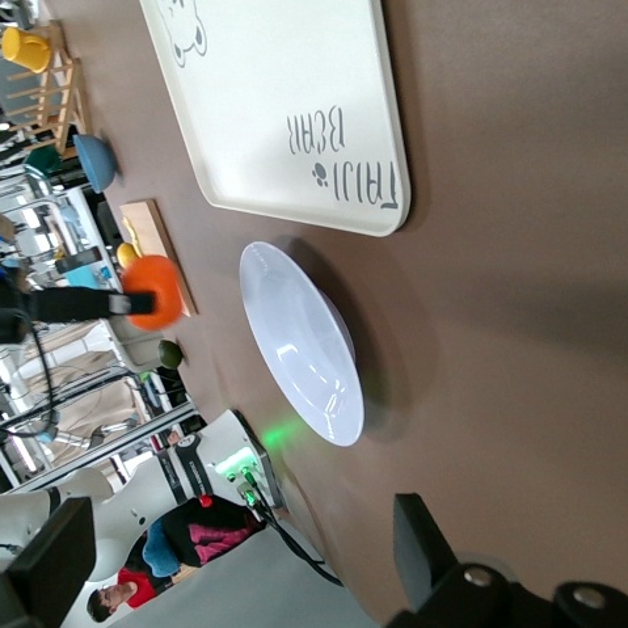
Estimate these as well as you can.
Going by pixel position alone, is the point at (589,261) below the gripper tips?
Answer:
no
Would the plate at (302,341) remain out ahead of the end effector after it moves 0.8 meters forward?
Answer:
no
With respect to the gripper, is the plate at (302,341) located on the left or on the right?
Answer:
right
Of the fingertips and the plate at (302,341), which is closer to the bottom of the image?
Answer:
the fingertips
